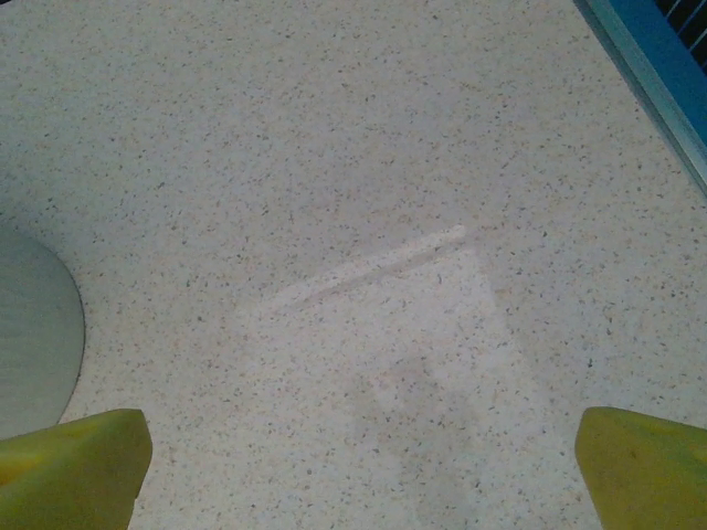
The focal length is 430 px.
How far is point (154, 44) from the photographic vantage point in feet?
1.379

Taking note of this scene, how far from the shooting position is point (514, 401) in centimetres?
29.9

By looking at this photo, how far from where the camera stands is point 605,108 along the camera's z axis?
0.343 m

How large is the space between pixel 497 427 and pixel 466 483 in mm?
42

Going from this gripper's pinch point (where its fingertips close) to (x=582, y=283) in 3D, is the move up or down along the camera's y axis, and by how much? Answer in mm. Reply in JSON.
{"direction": "up", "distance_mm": 25}

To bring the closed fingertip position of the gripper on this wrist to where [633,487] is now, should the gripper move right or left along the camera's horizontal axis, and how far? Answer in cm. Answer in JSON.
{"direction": "right", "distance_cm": 4.8}

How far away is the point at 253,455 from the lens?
0.313m

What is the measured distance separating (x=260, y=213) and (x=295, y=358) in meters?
0.123

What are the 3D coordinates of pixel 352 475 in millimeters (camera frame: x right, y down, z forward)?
(-2, 144, 301)

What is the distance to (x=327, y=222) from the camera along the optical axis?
350mm

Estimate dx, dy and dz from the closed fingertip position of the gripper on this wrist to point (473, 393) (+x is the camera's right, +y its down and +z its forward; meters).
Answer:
(0.082, 0.053, 0.211)

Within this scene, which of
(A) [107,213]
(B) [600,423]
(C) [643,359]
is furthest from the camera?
(A) [107,213]

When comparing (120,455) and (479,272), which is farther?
(479,272)

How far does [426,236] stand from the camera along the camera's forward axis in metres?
0.336

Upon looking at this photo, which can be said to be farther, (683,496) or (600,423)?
(600,423)

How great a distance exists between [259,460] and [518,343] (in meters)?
0.205

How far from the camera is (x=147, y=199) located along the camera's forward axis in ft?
1.240

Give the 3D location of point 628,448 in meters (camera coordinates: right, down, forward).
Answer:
(0.049, 0.032, 0.077)

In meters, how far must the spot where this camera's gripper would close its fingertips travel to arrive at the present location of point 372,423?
0.228

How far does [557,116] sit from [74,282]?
425 millimetres

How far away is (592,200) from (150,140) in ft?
1.243

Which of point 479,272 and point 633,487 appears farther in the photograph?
point 479,272

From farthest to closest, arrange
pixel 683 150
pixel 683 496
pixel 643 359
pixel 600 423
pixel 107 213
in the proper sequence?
pixel 107 213 > pixel 683 150 > pixel 643 359 > pixel 600 423 > pixel 683 496

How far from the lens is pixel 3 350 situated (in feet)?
0.875

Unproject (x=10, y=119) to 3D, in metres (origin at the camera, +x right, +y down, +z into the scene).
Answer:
(-0.339, -0.147, 0.421)

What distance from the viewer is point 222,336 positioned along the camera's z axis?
338 millimetres

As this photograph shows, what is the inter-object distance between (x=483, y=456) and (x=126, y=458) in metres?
0.262
